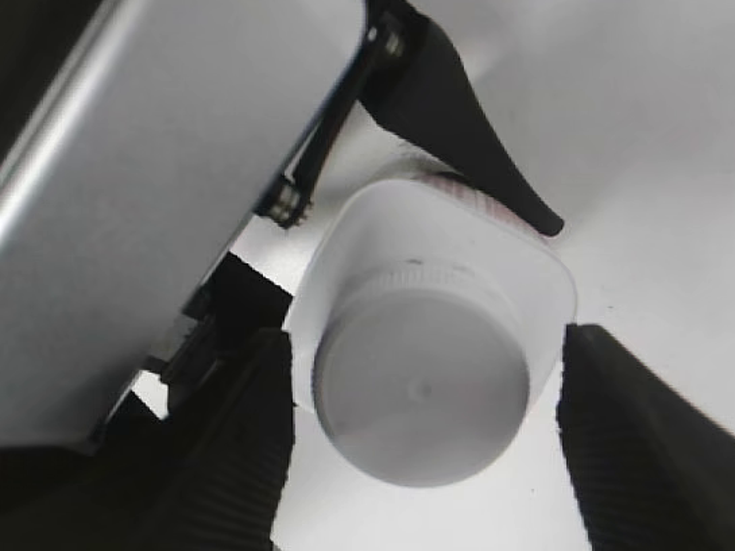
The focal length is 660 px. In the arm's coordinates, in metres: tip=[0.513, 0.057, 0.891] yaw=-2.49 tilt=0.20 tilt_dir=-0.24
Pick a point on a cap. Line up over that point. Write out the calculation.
Cap: at (417, 392)
Spot straight below the gripper: (428, 376)
Offset right in the picture ≈ -0.002 m
Offset up in the picture ≈ -0.002 m
Picture right, in the arm's axes = (cos(yaw), sin(yaw)) = (cos(-2.49), sin(-2.49)) = (-0.795, -0.606)
Picture up, in the arm's axes = (-sin(yaw), cos(yaw)) = (0.606, -0.795)
Move = offset right × picture right + offset up × picture up = -0.002 × (-0.795, -0.606) + (-0.002) × (0.606, -0.795) = (0.000, 0.003) m
New position = tip + move = (0.513, 0.057) + (0.000, 0.003) = (0.513, 0.060) m
Length of the move = √(0.000² + 0.003²) = 0.003 m
Lined up before the move (within 0.02 m)? 0.003 < 0.02, so yes
